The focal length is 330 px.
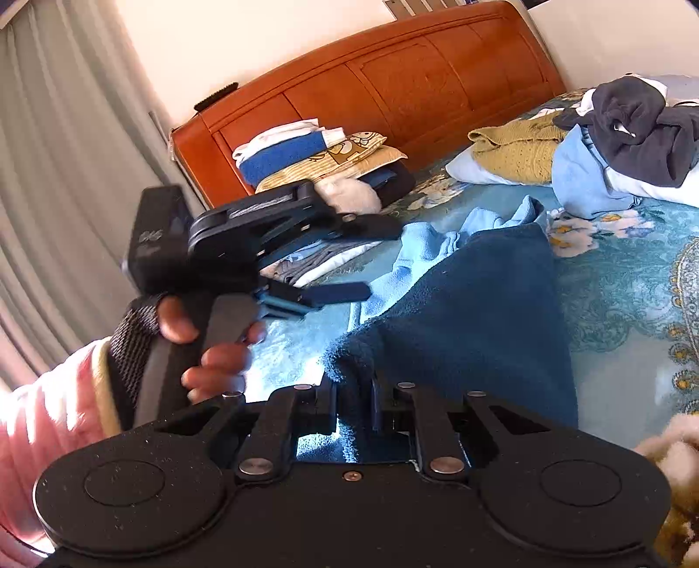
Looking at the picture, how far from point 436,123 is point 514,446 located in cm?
127.7

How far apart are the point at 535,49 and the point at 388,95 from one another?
36.35 inches

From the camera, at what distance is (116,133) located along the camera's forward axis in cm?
91.6

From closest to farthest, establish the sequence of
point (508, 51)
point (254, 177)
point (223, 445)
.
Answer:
point (223, 445), point (254, 177), point (508, 51)

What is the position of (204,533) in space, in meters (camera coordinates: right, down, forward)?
(-0.024, 0.039, 0.038)

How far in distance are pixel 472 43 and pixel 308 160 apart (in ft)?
3.262

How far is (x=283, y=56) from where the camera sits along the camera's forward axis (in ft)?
3.429

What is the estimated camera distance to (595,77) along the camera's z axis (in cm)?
108.3

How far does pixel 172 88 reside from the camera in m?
0.976

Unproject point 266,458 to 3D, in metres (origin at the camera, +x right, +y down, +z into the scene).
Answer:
(-0.018, 0.034, 0.060)

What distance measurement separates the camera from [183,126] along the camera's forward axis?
96.8 centimetres

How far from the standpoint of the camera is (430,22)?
1.010 metres

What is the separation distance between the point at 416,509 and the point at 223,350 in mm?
154

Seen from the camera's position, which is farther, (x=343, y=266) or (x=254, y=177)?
(x=254, y=177)

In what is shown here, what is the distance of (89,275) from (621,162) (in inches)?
65.36

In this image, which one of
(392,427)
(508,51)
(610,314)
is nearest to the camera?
(392,427)

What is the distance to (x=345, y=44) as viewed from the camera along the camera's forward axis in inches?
38.77

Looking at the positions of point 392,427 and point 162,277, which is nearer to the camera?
point 392,427

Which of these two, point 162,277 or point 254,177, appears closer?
point 162,277

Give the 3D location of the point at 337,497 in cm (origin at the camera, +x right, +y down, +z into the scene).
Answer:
(-0.3, 3.7, 5.0)

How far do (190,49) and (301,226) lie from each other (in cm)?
138.0

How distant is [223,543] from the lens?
0.037 meters

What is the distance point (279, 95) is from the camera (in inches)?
38.69
